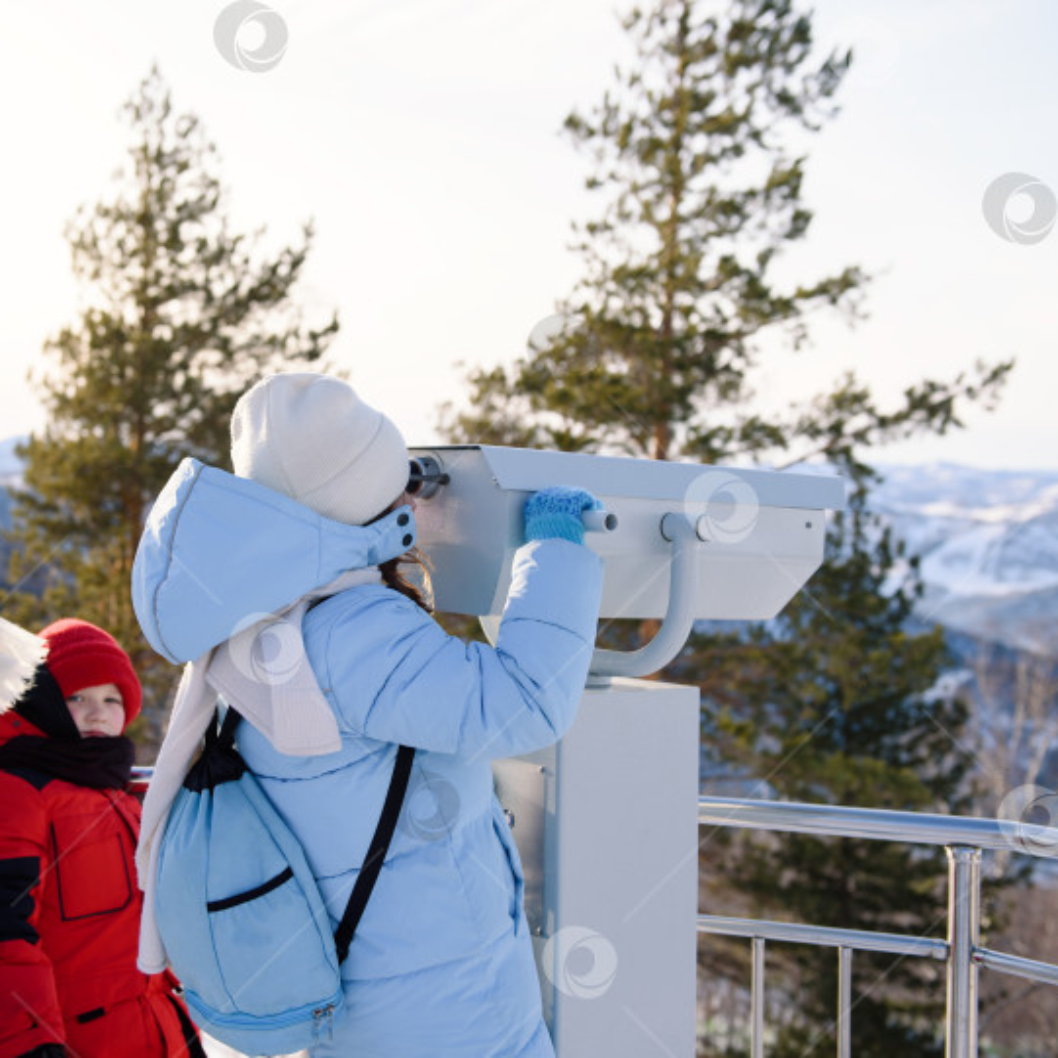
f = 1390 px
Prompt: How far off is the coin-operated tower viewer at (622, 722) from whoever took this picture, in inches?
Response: 75.2 inches

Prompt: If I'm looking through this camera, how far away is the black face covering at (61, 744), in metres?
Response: 2.145 metres

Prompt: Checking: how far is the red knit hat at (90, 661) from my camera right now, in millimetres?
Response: 2226 millimetres

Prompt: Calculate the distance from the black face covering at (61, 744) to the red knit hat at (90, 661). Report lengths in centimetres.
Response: 14.7 centimetres

